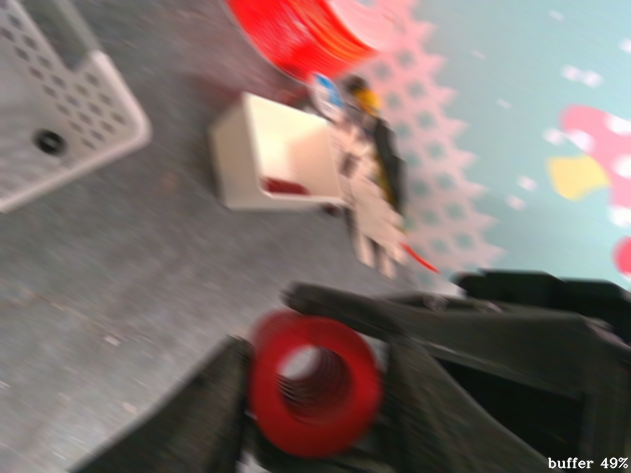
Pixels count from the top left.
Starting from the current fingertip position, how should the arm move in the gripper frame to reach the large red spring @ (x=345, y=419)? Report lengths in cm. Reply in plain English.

The large red spring @ (x=345, y=419) is 0.3 centimetres to the right, 0.3 centimetres down and 0.6 centimetres back.

